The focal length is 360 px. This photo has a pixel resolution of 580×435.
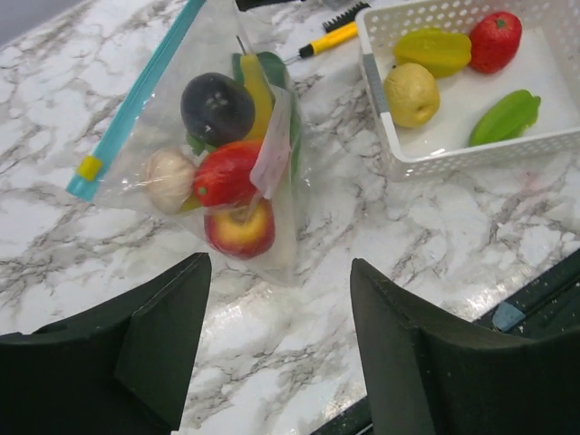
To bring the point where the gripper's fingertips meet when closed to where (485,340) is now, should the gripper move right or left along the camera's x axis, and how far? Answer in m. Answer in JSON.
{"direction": "right", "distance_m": 0.043}

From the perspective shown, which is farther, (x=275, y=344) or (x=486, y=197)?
(x=486, y=197)

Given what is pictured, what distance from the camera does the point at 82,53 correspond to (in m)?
0.539

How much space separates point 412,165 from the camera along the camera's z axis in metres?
0.398

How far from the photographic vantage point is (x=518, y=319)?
41.1 cm

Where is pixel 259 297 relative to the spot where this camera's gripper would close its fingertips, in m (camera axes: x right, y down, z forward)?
(-0.033, 0.073, 0.282)

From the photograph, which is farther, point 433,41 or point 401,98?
point 433,41

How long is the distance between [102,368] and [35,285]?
0.485 metres

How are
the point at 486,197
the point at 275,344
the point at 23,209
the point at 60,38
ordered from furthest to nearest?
the point at 60,38 → the point at 23,209 → the point at 486,197 → the point at 275,344

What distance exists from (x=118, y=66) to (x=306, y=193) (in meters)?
0.350

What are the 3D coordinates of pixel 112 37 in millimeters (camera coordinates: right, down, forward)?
(-278, -286, 544)

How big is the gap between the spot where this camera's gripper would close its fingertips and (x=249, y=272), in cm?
29.7

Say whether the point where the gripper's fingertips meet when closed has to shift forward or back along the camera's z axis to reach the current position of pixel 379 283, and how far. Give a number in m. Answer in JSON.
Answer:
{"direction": "back", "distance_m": 0.040}

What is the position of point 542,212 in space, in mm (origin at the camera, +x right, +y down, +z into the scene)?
(313, -12, 439)

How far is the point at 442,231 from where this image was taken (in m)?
0.439

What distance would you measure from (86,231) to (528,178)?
57.9cm

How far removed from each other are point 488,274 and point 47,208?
1.885 ft

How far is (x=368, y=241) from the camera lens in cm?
44.1

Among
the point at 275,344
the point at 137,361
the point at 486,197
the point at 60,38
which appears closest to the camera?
the point at 137,361

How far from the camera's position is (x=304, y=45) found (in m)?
0.520

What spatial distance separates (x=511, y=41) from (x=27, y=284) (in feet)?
2.248

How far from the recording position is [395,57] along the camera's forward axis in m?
0.481

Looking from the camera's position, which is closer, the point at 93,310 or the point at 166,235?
the point at 93,310

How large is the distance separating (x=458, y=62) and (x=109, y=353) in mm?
515

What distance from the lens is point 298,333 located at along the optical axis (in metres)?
0.417

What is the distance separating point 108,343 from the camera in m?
0.067

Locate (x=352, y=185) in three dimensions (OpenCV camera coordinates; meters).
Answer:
(0.077, -0.047, 0.461)
